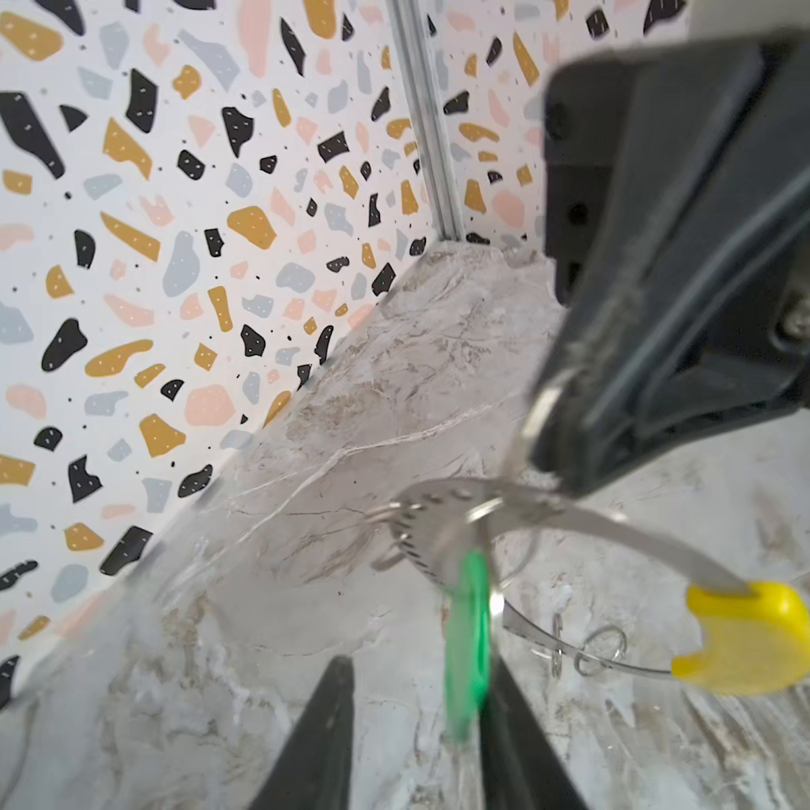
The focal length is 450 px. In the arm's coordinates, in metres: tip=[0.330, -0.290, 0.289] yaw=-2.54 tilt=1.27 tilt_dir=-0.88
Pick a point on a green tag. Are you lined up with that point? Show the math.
Green tag: at (468, 653)
Going straight down, the gripper lands: below the image
Gap right in the image ≈ 0.014 m
Gap up in the image ≈ 0.004 m
Image right, in the arm's axes = (cos(yaw), sin(yaw)) = (cos(-2.54), sin(-2.54)) = (-0.824, -0.566)
Image up, in the arm's axes = (-sin(yaw), cos(yaw)) = (0.566, -0.824)
Move = gap right * image right + gap up * image up = 0.014 * (-0.824, -0.566) + 0.004 * (0.566, -0.824) = (-0.009, -0.011) m
New position = tip + move = (0.330, -0.290) + (-0.009, -0.011) = (0.321, -0.301) m
Length of the move = sqrt((-0.009)^2 + (-0.011)^2) = 0.014 m
Lined up (within 0.02 m)? 0.014 < 0.02, so yes
